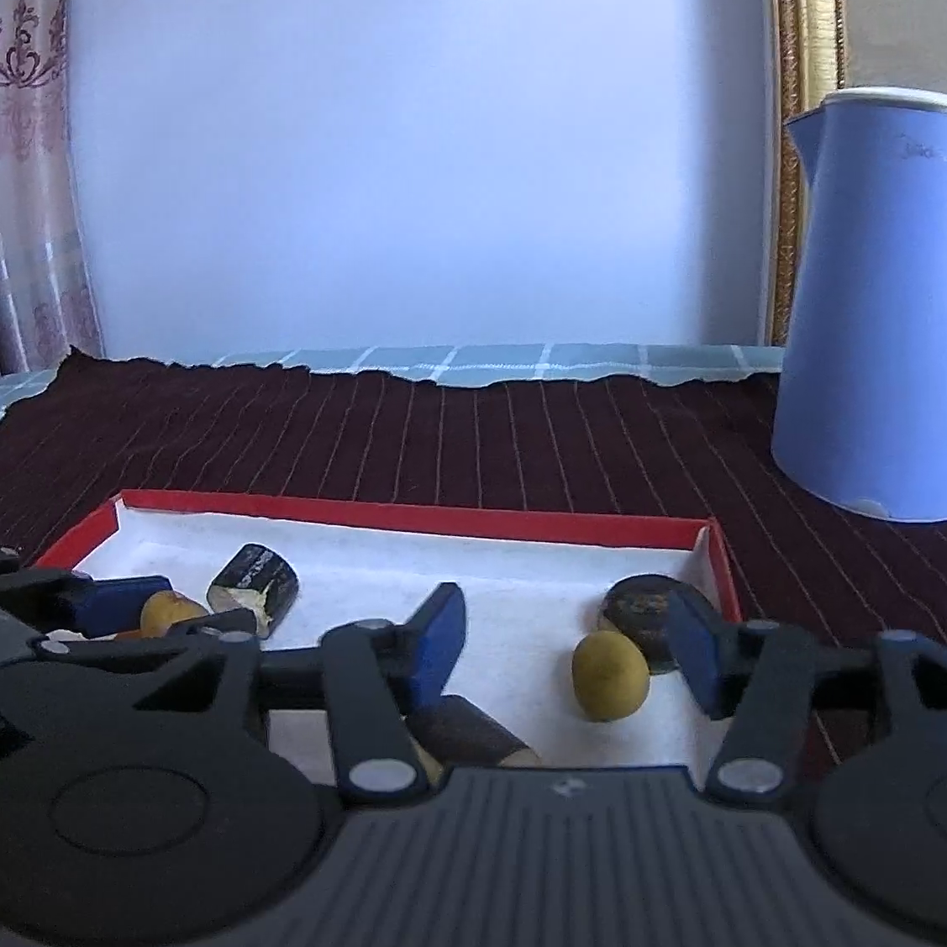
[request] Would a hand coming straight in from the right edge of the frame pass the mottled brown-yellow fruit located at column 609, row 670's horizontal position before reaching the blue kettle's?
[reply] No.
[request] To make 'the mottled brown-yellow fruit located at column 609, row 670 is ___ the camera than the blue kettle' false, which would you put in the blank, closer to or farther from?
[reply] Farther from.
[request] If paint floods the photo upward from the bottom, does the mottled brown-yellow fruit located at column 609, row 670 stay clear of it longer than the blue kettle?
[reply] No.
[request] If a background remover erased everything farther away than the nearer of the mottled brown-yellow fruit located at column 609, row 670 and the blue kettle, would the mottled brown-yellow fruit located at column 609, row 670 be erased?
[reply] No.
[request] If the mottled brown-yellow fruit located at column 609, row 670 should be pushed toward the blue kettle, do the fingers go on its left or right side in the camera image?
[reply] Left.
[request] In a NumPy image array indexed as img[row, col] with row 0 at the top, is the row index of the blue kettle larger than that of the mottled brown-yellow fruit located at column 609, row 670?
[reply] No.
